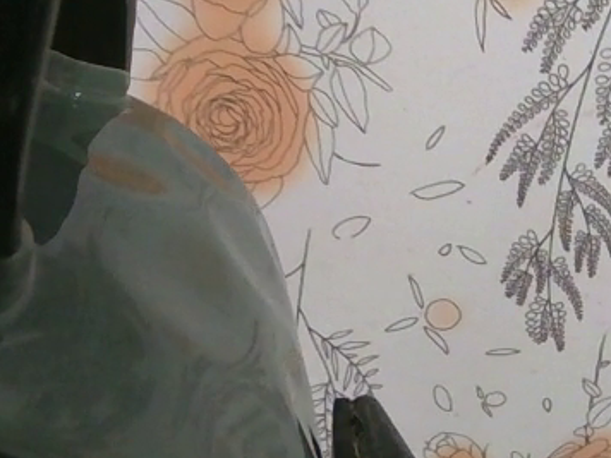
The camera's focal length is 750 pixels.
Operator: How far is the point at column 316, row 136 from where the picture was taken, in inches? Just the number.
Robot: 7.5
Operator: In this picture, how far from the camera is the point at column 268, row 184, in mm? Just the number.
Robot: 198
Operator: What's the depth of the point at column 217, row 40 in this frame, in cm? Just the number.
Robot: 18.7
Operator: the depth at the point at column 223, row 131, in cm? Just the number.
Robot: 19.5
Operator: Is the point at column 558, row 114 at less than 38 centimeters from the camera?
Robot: Yes
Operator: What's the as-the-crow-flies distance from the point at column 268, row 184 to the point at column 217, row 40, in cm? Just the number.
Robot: 4.0
